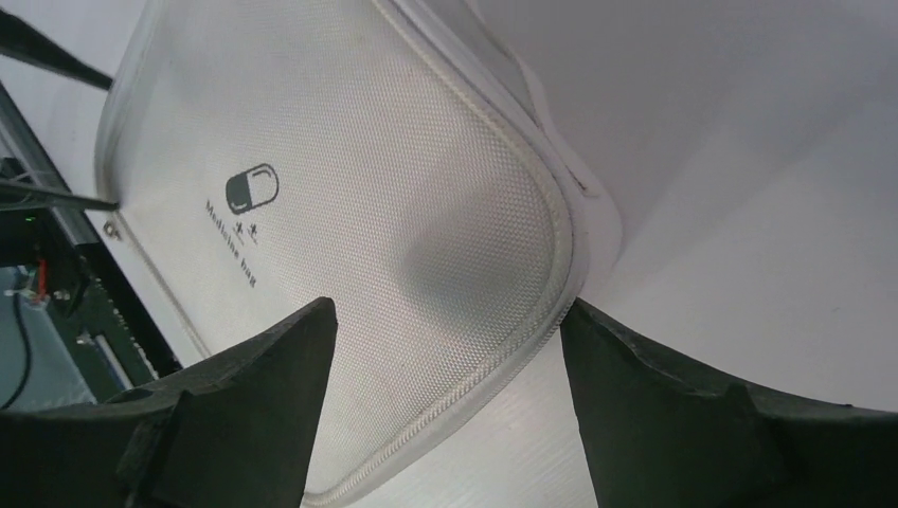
Input: What depth does the camera see the pill logo at?
A: 0.13 metres B: 0.21 metres C: 0.33 metres D: 0.08 metres
Output: B
Input: Give me the side offset to the pill logo, measured from the fingertips.
A: 0.09 metres left B: 0.09 metres right
Output: A
